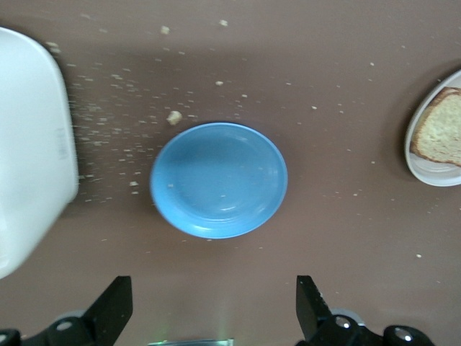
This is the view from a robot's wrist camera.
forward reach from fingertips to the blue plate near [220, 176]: 26.3 cm
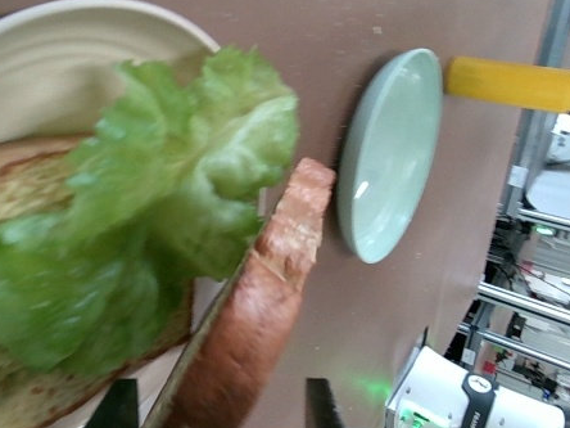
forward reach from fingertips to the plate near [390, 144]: 34.7 cm
